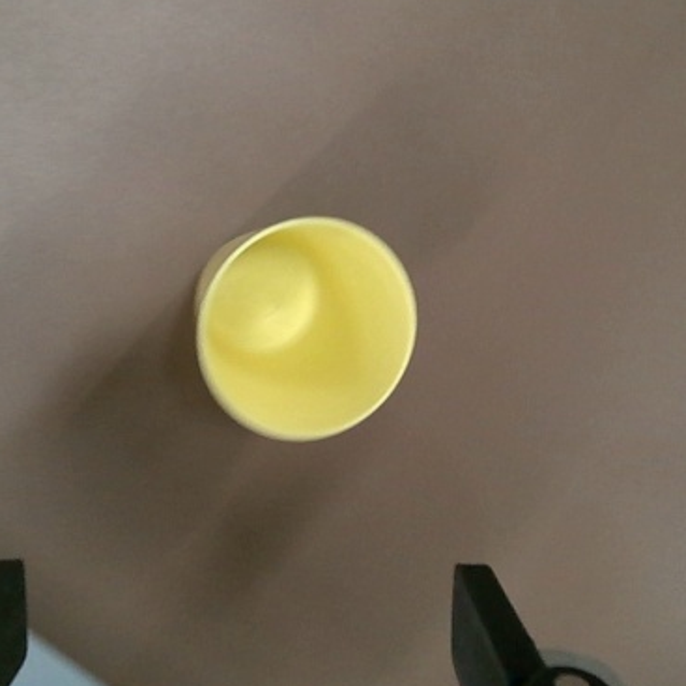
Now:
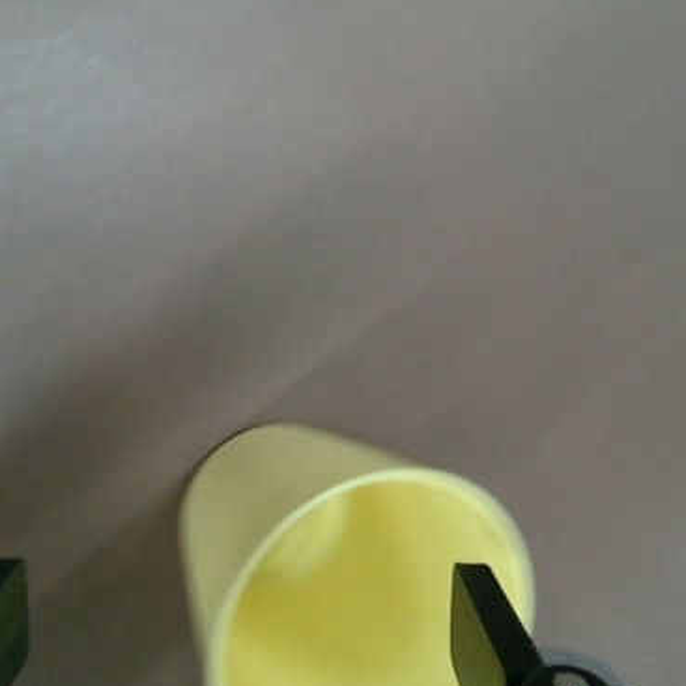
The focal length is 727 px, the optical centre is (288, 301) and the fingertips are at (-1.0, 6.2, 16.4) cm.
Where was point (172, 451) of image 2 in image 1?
[186, 259]
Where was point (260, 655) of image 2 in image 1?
[258, 386]
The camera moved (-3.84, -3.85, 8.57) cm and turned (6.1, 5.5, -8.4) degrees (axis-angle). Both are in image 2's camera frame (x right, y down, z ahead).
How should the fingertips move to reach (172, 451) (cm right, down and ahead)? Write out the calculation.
In image 1: (186, 259)
Lens distortion: small
With the camera's turn undone = (186, 259) rotated by (-6.1, -5.5, 8.4) degrees = (116, 316)
Parallax in y = 316 - 451 = -135 px
Pixels from centre = 316 - 301 = 15 px
Depth = (focal length * move down - pixels from centre * move ahead) / parallax = (727 * (-3.85) - 15 * 8.57) / (-135) = (-2798.95 - 128.55) / (-135) = -2927.5 / (-135) = 21.7 cm
Right of the camera = (x - centre x) * depth / focal length = (172 - 288) * 21.7 / 727 = -3.5 cm
Down from the camera = (y - centre y) * depth / focal length = (451 - 301) * 21.7 / 727 = 4.5 cm
From the fingertips = (right, down, depth) - fingertips = (-3.5, 4.5, 21.7) - (-1.0, 6.2, 16.4) = (-2.5, -1.7, 5.3) cm
If I closed now, would that point be between the fingertips? no
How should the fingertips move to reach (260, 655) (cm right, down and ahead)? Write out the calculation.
In image 1: (258, 386)
Lens distortion: small
With the camera's turn undone = (258, 386) rotated by (-6.1, -5.5, 8.4) degrees = (168, 456)
Parallax in y = 456 - 655 = -199 px
Pixels from centre = 456 - 301 = 155 px
Depth = (focal length * move down - pixels from centre * move ahead) / parallax = (727 * (-3.85) - 155 * 8.57) / (-199) = (-2798.95 - 1328.35) / (-199) = -4127.3 / (-199) = 20.7 cm
Right of the camera = (x - centre x) * depth / focal length = (260 - 288) * 20.7 / 727 = -0.8 cm
Down from the camera = (y - centre y) * depth / focal length = (655 - 301) * 20.7 / 727 = 10.1 cm
From the fingertips = (right, down, depth) - fingertips = (-0.8, 10.1, 20.7) - (-1.0, 6.2, 16.4) = (0.2, 3.9, 4.3) cm
If I closed now, would that point be between the fingertips? no
